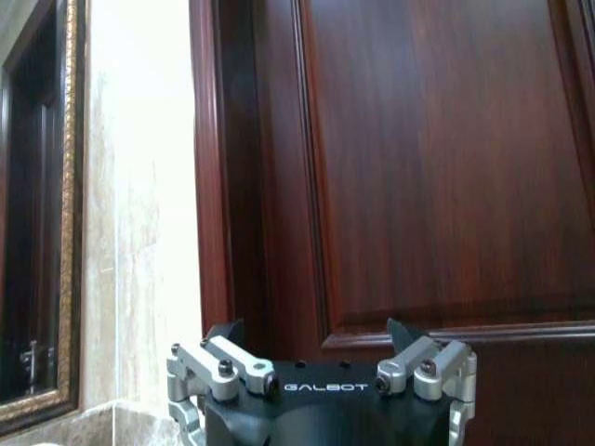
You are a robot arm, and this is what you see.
How far off is the marble wall located at (139, 232) from the dark wooden door located at (437, 159)? Reply in plain English.
Just about 0.722m.

Using depth, how far is the spot at (108, 184) from the spot at (182, 203)? Reply in plain English.
Close to 0.344m.

What distance separates the spot at (159, 219) from the camera? Reply in plain English.
0.751m or so.

The spot at (182, 203) is how far from the camera? Reply in plain English.
0.703m, roughly.

Using depth, how far is the spot at (218, 319) from the spot at (159, 219)? Reply in plain English.
Estimated: 0.305m.

is the dark wooden door located at (437, 159) closer than 0.4m to the camera
no

Find the distance between the spot at (439, 180) and the spot at (269, 68). Reply in plain English.
Approximately 0.432m.

closer to camera: the spot at (218, 319) or the marble wall located at (139, 232)? Reply in plain English.
The spot at (218, 319) is in front.

